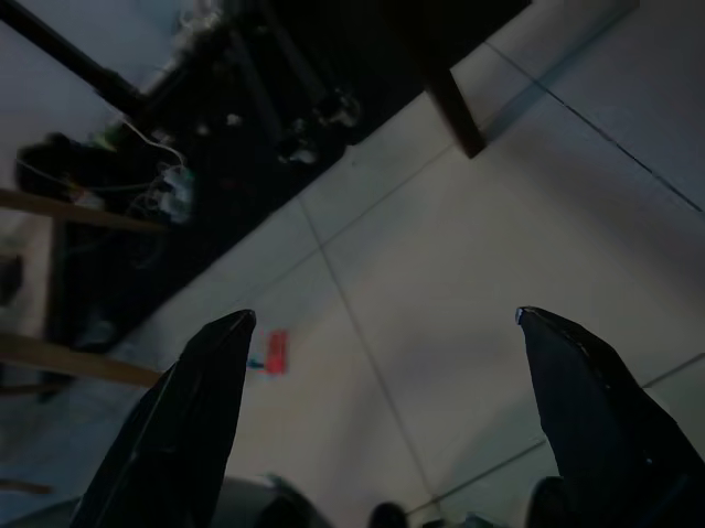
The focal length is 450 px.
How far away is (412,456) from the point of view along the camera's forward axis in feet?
2.544

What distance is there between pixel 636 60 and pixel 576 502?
1.044m

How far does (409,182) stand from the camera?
1.044 metres

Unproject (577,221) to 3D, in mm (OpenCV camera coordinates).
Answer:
(414, -80, 822)

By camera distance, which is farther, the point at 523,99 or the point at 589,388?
the point at 523,99

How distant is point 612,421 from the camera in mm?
75

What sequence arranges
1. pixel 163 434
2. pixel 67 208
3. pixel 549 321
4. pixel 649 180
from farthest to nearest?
pixel 67 208, pixel 649 180, pixel 549 321, pixel 163 434

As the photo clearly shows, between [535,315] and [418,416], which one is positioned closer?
[535,315]

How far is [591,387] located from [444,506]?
2.437ft

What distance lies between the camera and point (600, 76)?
2.924 feet

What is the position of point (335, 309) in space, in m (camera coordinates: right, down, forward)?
(-0.037, 0.100, 1.007)

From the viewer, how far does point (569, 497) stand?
8.5 centimetres

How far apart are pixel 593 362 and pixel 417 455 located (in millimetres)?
759

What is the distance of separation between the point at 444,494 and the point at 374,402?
0.199m

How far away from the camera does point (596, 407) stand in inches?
3.10

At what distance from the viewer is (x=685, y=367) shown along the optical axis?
0.641m

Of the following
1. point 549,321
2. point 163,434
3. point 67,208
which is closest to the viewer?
point 163,434

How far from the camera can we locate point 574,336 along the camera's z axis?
91mm

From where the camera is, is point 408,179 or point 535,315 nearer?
point 535,315

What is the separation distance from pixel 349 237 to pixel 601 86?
612mm

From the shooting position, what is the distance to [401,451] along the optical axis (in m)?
0.790

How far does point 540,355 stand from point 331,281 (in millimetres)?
951

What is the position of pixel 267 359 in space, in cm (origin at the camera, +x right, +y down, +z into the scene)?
(-19.7, 22.1, 104.0)
